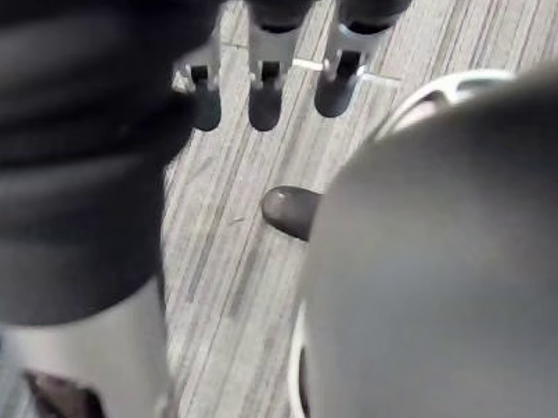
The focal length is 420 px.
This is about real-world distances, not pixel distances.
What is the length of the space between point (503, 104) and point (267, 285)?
1.632 feet

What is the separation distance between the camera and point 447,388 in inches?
3.70

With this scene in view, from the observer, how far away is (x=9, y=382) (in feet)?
2.013

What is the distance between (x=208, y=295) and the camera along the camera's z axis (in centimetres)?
58.9

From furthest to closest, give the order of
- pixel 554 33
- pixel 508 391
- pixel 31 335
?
pixel 554 33
pixel 508 391
pixel 31 335

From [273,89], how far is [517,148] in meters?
0.098

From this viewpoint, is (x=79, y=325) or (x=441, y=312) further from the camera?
(x=441, y=312)

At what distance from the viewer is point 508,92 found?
106 mm

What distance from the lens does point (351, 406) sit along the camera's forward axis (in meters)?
0.114

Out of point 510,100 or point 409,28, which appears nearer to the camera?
point 510,100

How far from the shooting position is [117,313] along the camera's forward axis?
0.061 metres

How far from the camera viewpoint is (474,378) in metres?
0.090

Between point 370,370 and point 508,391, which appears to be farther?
point 370,370

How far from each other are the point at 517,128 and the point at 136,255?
0.283 ft

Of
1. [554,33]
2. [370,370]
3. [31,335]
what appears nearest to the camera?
[31,335]

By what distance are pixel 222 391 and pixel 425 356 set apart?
20.77 inches

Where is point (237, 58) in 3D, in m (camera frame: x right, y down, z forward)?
(-0.064, -0.231, 0.626)

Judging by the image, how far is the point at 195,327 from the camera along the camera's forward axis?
23.10 inches

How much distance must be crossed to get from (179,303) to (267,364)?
14.6 cm

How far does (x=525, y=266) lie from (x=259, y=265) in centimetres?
50.4

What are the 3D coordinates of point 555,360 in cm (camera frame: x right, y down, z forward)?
(4.9, 2.7, 8.2)

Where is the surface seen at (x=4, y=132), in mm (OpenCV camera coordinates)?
(-31, -9, 44)

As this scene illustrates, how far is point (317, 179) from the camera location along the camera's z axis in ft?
1.922
